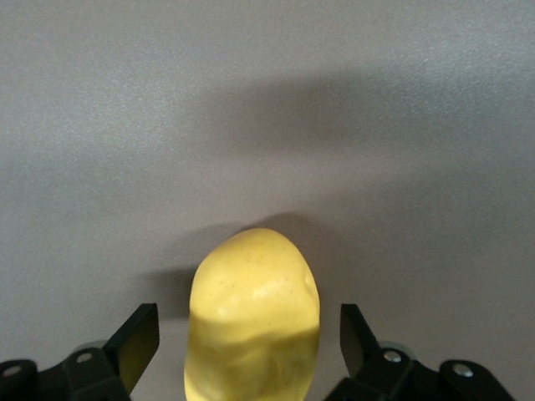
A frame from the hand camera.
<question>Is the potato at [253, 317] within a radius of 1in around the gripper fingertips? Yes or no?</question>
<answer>no</answer>
